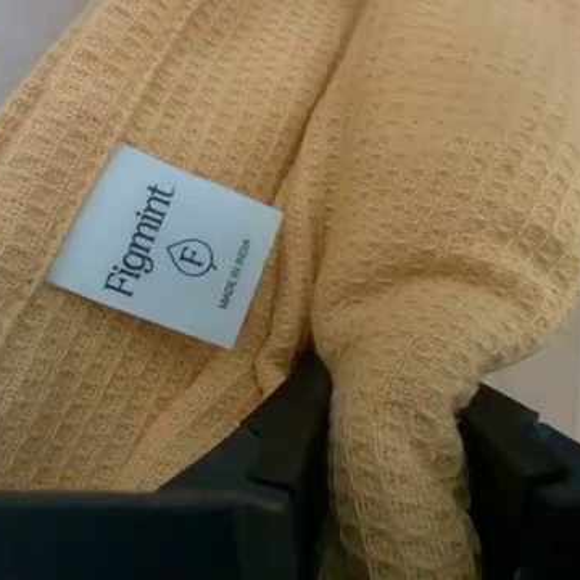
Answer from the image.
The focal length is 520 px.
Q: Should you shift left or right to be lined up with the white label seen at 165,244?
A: Left
